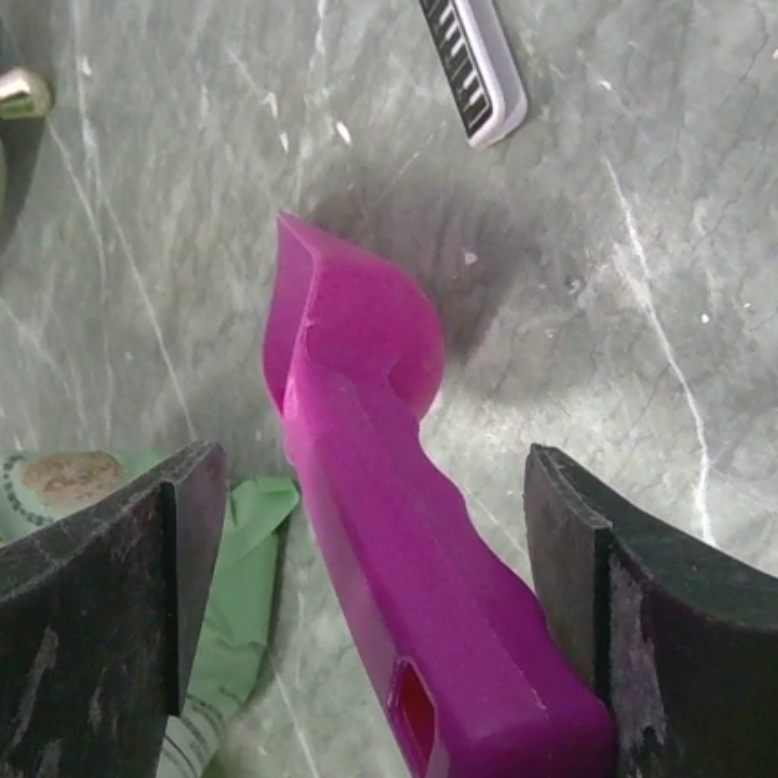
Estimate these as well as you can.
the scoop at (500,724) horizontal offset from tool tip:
Right by 1.7 cm.
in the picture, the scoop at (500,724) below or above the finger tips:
Below.
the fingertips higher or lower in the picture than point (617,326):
Lower.
